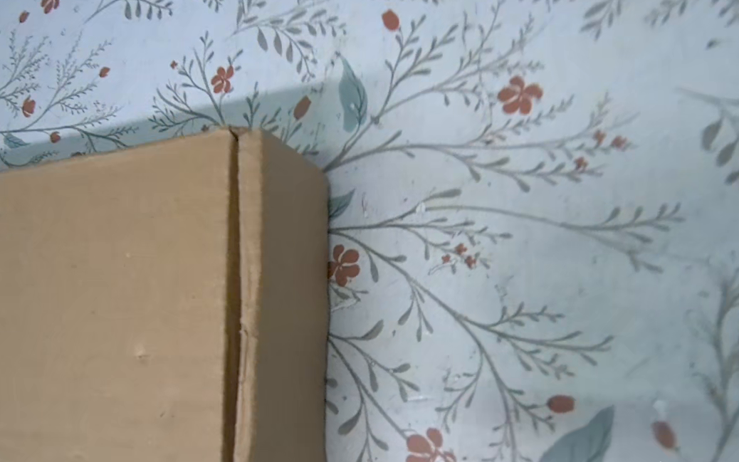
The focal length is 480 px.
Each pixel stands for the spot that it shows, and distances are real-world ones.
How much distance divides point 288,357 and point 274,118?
0.104 metres

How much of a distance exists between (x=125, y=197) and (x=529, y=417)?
0.510ft

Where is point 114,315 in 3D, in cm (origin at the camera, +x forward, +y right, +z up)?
(16.8, -8.6, -2.7)

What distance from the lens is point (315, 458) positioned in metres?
0.175

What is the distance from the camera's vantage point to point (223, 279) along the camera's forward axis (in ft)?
0.502

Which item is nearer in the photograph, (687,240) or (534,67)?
(687,240)

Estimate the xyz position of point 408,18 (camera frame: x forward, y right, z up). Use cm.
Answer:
(20.2, 1.6, 8.0)

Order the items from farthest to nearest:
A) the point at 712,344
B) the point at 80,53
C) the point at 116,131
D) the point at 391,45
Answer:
the point at 80,53
the point at 116,131
the point at 391,45
the point at 712,344

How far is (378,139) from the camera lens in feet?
0.647

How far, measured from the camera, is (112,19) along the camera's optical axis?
0.276 m

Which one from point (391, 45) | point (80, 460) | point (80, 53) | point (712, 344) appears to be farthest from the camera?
point (80, 53)

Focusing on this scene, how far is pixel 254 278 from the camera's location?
153 mm

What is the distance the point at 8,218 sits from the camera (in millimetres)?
198

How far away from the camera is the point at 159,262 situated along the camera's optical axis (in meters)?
0.164

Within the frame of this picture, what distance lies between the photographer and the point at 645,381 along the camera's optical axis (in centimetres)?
14.2

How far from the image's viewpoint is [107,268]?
0.173 meters

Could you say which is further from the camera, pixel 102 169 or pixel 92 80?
pixel 92 80

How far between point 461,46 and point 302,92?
7.1cm

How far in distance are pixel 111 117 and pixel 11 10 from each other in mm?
118

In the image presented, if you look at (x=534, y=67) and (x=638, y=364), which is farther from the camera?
(x=534, y=67)

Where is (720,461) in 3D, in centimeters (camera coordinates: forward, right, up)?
(13.0, 10.4, -6.4)

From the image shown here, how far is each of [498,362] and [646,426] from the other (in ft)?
0.161

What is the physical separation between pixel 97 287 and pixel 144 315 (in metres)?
0.024
